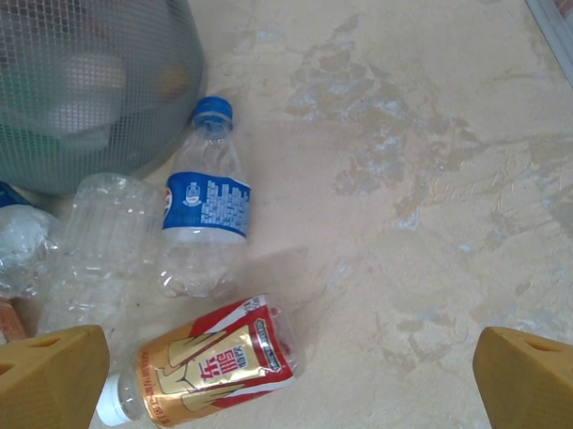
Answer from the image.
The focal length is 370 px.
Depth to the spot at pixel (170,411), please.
220 millimeters
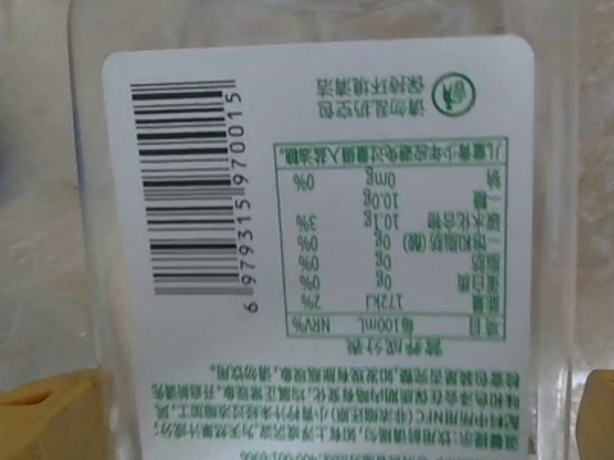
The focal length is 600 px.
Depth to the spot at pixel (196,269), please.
79 millimeters
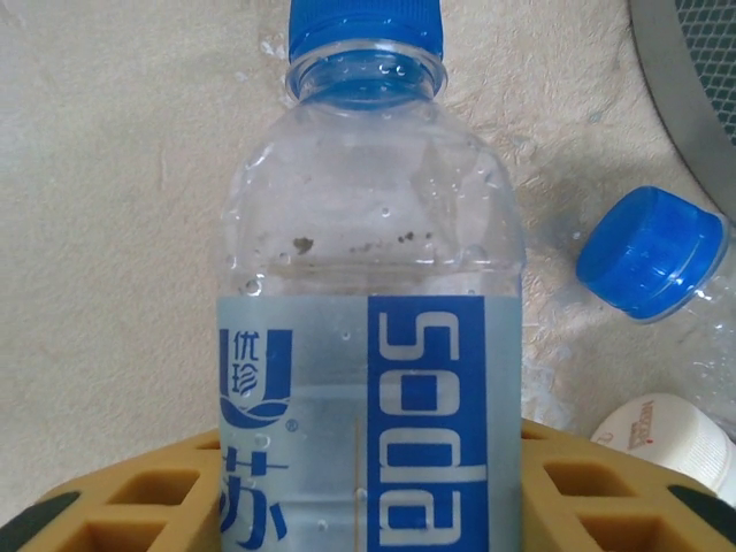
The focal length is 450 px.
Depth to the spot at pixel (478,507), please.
60 millimeters
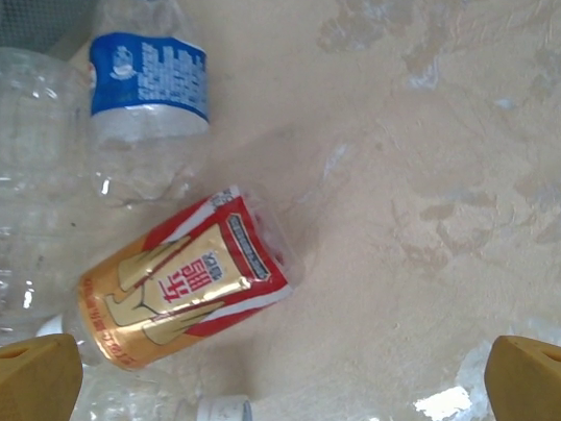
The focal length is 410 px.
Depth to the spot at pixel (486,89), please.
236 millimeters
